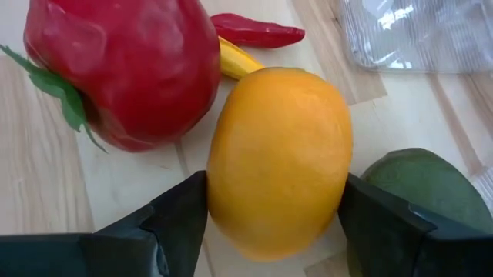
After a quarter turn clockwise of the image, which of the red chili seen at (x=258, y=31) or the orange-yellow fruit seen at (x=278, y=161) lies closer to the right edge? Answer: The red chili
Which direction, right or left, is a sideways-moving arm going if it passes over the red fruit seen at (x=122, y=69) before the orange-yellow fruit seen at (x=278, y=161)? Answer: Right
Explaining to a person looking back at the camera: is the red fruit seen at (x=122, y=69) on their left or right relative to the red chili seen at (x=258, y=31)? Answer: Right
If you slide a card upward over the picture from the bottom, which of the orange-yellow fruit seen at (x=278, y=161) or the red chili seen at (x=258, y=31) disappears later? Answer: The red chili
